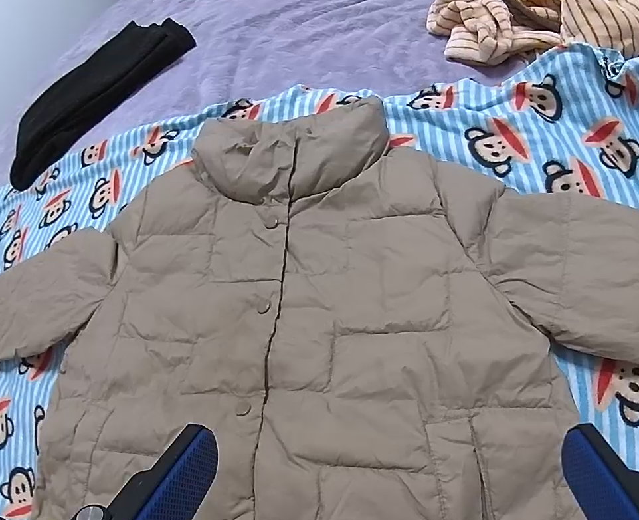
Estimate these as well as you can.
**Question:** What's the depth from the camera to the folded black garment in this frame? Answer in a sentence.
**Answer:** The depth is 689 mm.

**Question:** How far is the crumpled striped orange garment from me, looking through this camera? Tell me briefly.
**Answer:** Looks like 336 mm.

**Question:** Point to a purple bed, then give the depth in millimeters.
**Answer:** [299, 12], 727 mm

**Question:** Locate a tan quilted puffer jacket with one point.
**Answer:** [333, 364]

